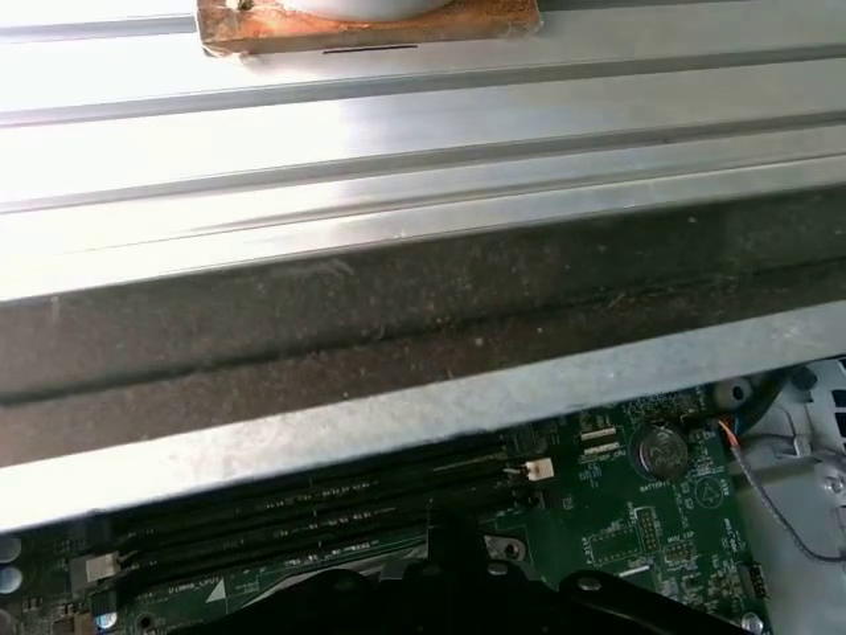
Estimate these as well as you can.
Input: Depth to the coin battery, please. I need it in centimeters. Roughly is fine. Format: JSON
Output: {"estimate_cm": 20}
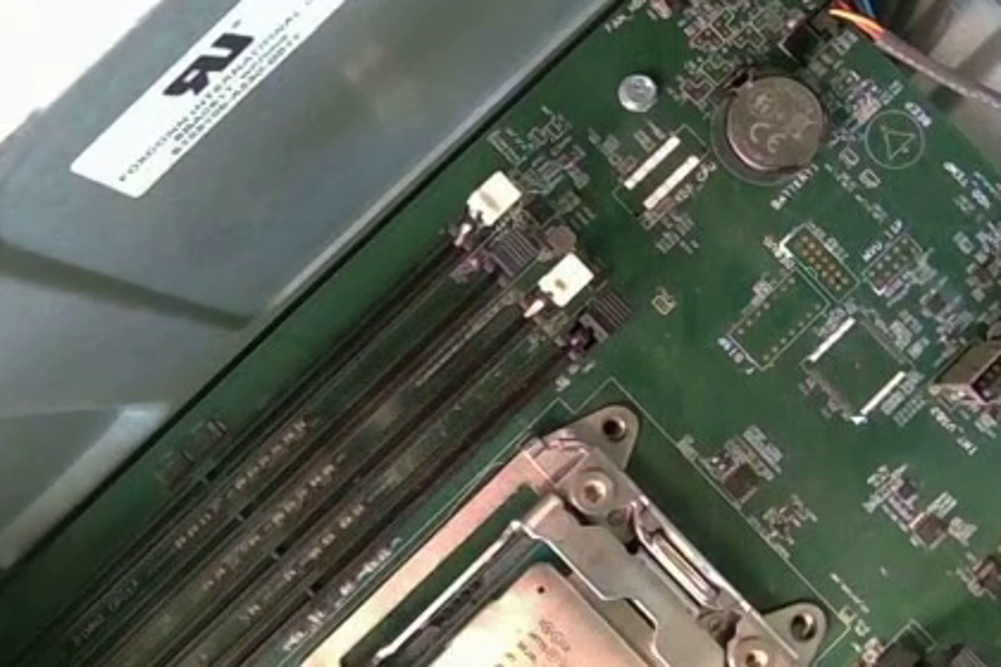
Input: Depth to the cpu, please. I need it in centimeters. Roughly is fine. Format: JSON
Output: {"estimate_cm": 18}
